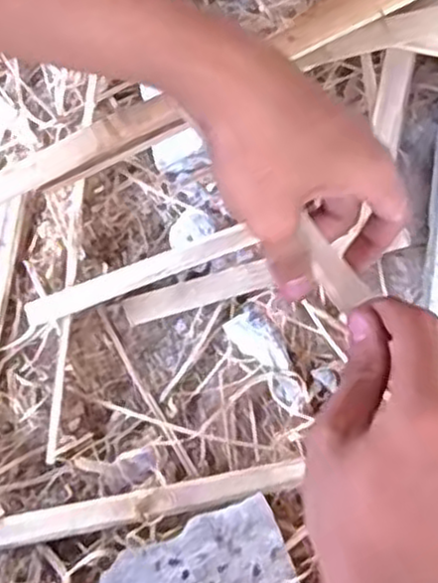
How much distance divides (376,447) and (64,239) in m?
0.363

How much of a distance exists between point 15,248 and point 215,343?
178 millimetres

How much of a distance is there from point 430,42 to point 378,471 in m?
0.335

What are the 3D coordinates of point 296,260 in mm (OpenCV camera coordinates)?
(38, -16, 357)

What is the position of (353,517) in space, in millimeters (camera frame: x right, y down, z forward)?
(55, 90, 314)

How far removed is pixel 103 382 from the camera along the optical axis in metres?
0.601

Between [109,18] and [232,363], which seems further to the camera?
[232,363]

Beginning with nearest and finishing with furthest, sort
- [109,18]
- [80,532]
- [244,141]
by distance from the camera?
[109,18], [244,141], [80,532]

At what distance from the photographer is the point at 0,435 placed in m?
0.585

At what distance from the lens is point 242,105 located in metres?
0.295

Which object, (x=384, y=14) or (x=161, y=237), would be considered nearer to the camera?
(x=384, y=14)

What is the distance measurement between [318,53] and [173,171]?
0.165 m

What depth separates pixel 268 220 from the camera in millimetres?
325

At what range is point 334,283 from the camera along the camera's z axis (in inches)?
14.78

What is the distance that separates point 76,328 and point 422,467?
0.360 m

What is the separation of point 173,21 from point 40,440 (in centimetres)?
39.8

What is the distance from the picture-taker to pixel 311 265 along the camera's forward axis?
14.43 inches

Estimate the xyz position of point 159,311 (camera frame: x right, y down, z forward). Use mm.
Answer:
(-47, 14, 604)

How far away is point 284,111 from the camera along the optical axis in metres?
0.296

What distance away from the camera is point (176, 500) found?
0.552m

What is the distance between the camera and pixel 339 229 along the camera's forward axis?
1.244 ft

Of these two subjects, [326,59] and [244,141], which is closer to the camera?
[244,141]

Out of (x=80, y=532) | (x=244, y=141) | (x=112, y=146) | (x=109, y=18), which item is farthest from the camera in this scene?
(x=80, y=532)
